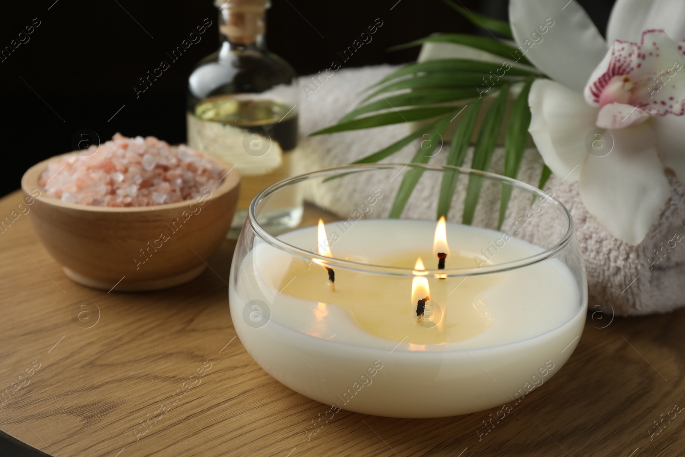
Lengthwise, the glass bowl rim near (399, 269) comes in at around 13.4 cm.
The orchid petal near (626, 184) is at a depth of 47.7 cm.
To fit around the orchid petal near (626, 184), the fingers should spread 4.5 cm.
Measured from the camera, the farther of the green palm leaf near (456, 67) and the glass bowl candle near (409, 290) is the green palm leaf.
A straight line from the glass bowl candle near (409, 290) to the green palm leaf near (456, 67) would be 21.8 cm long.
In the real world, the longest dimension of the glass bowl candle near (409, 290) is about 15.0 cm.
